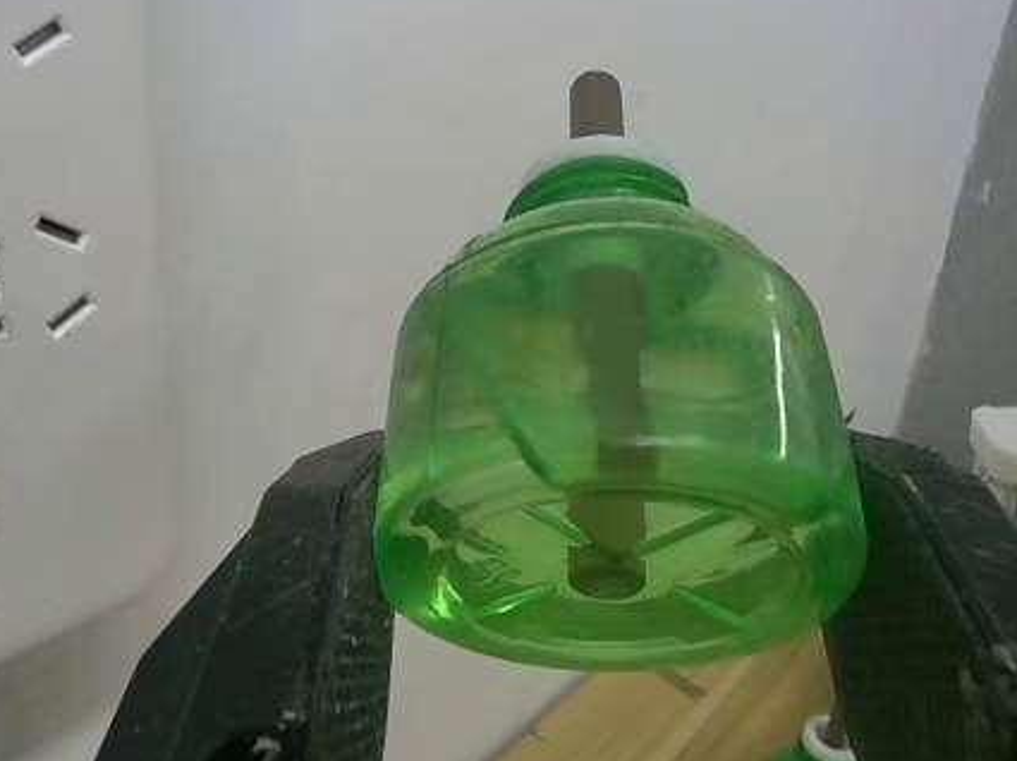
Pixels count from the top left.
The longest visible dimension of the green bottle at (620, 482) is 5.5 centimetres.
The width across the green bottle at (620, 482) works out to 3.9 centimetres.
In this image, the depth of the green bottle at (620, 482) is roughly 7.0 centimetres.
